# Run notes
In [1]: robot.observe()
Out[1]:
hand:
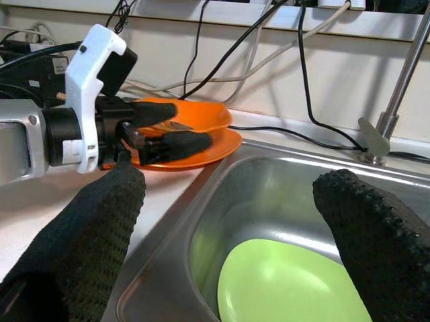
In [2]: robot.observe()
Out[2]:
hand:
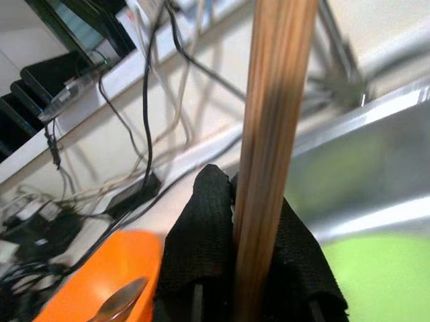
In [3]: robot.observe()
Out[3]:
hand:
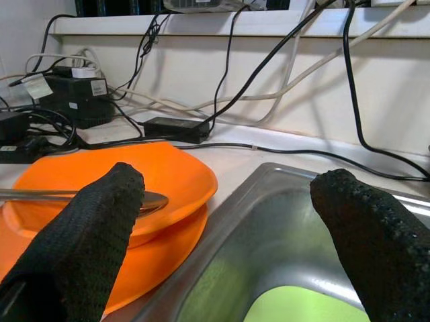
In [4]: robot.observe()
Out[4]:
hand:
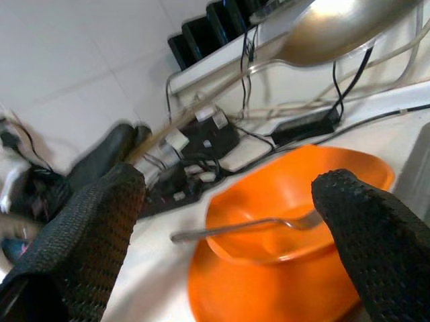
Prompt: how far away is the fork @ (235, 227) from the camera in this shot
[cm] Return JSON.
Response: {"result_cm": 28.5}

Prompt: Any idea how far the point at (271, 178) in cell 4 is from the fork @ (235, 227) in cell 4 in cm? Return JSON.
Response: {"result_cm": 10.2}

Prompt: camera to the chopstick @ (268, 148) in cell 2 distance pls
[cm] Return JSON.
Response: {"result_cm": 5.6}

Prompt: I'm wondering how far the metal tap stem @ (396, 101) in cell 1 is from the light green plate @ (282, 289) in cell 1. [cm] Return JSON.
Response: {"result_cm": 34.5}

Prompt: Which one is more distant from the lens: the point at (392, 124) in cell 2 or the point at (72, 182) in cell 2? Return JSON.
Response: {"result": "point at (72, 182) in cell 2"}

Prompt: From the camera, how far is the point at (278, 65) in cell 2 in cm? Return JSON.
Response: {"result_cm": 5.2}

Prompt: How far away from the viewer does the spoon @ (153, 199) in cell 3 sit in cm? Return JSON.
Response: {"result_cm": 30.2}

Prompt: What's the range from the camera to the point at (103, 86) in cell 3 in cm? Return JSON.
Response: {"result_cm": 63.4}

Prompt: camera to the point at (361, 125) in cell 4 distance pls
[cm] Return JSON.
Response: {"result_cm": 47.2}

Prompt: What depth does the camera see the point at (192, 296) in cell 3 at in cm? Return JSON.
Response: {"result_cm": 23.4}

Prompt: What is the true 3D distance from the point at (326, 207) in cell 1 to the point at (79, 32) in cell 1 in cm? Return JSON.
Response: {"result_cm": 72.8}

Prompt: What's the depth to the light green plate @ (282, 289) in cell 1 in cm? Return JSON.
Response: {"result_cm": 39.1}

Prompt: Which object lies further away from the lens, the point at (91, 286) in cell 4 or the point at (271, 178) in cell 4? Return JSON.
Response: {"result": "point at (271, 178) in cell 4"}

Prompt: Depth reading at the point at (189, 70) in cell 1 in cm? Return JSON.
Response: {"result_cm": 57.0}

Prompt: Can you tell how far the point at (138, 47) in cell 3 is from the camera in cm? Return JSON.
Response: {"result_cm": 57.8}

